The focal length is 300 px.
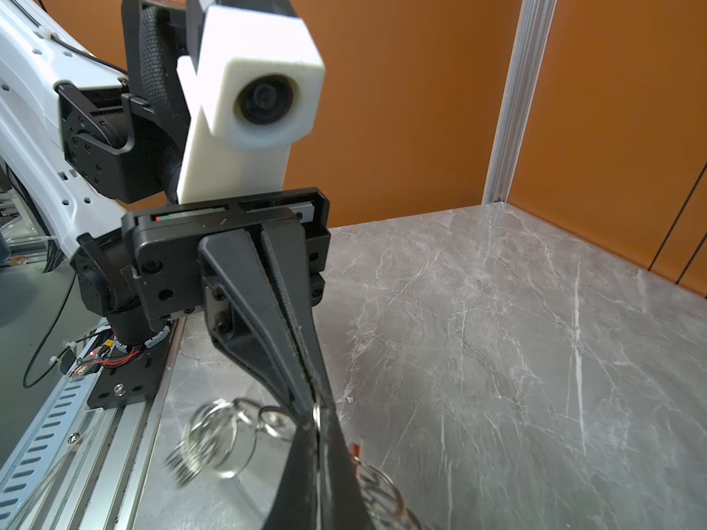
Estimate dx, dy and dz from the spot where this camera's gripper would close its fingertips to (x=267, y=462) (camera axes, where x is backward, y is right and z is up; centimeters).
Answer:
(-17.0, -6.6, -11.9)

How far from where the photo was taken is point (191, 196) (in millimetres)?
131

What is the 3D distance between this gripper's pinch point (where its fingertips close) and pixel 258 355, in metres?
0.050

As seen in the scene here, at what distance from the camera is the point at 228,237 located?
4.79 inches

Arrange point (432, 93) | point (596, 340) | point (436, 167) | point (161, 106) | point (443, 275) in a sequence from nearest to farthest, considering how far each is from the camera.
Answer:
point (161, 106)
point (596, 340)
point (443, 275)
point (432, 93)
point (436, 167)

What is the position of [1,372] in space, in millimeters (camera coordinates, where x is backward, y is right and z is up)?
(-327, -444, -128)

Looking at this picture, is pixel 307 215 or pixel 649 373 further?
pixel 649 373

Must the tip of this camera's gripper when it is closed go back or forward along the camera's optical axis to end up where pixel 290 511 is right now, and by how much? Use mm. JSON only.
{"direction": "back", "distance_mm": 35}

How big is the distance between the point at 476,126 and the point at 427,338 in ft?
1.790

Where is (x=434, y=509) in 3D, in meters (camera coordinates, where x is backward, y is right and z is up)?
(-0.247, 0.061, -0.177)

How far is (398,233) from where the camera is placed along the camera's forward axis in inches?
24.99

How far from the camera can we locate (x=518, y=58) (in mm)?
671

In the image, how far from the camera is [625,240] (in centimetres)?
58.3

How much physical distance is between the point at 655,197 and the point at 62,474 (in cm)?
83.9

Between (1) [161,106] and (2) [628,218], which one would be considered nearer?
(1) [161,106]

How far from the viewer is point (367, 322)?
41.7 centimetres

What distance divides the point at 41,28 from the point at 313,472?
332mm

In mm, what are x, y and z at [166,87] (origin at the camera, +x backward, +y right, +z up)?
(-146, -100, 89)

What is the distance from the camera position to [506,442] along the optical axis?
0.293 m

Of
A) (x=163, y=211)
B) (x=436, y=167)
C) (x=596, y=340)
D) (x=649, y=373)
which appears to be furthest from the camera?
(x=436, y=167)

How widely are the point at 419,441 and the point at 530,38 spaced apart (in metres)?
0.756

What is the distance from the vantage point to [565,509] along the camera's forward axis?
253 millimetres

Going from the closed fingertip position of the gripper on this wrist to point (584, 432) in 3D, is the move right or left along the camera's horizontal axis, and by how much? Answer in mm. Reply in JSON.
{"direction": "right", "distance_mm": 220}

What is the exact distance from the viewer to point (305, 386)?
10.7 cm

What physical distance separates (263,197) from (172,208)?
4.3 centimetres

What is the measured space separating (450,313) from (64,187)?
0.474m
